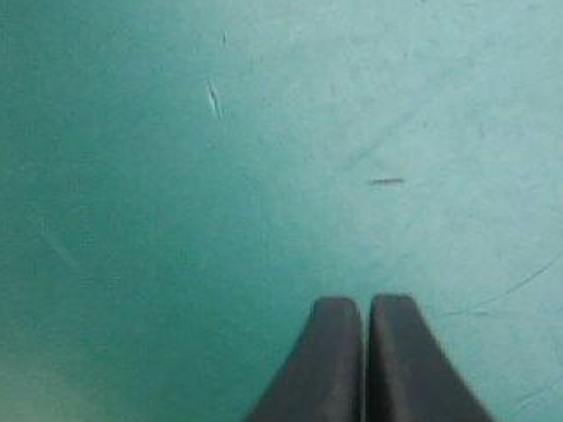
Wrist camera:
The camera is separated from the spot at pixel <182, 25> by 0.231 meters.
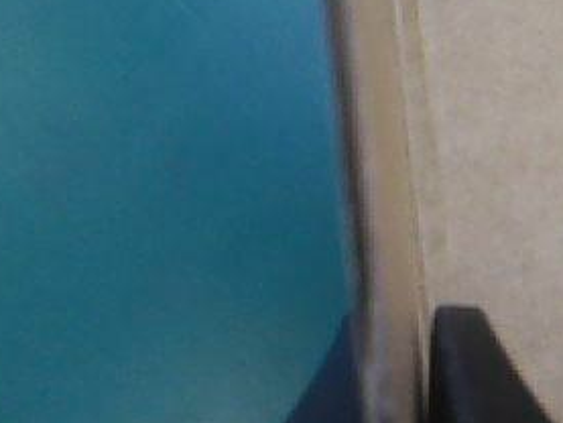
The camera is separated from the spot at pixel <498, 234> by 0.280 meters.
